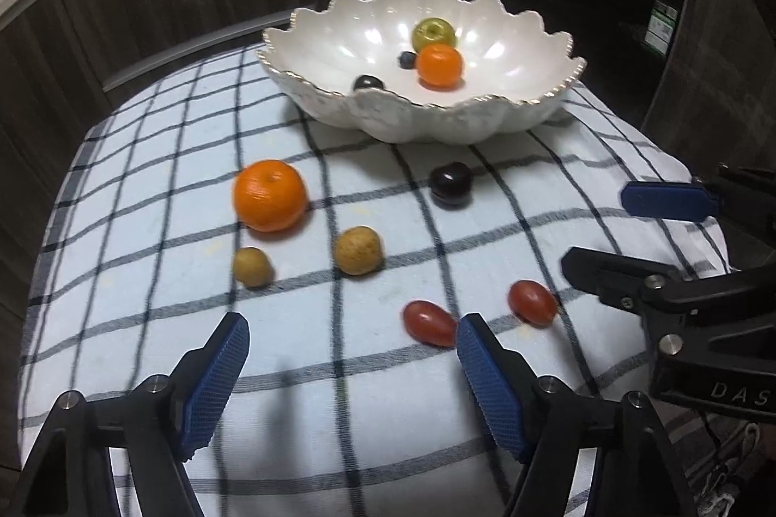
How wide is the small orange @ 268,196 where the fingers would close on it?
Answer: 0.045 m
Which is at a greater distance from the camera, the small orange @ 268,196 or the white scalloped bowl?
Answer: the white scalloped bowl
camera to the red oval fruit @ 532,302 distance pls
Answer: 0.147 m
How far would I have to move to get from the small orange @ 268,196 to the green apple @ 432,29 in a straight line?
Answer: 0.239 m
